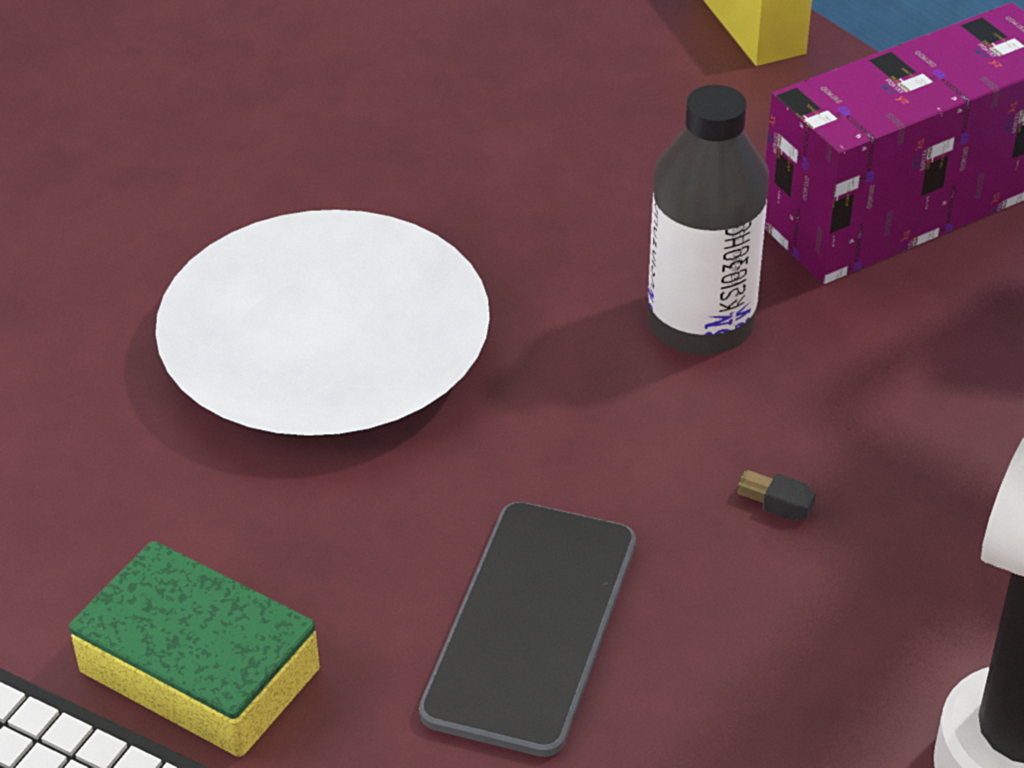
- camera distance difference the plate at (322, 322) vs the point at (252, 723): 20.9cm
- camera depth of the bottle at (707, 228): 111.1cm
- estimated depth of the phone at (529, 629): 102.6cm
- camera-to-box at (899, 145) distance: 117.0cm
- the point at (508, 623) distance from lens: 102.9cm
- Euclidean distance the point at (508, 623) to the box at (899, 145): 35.0cm
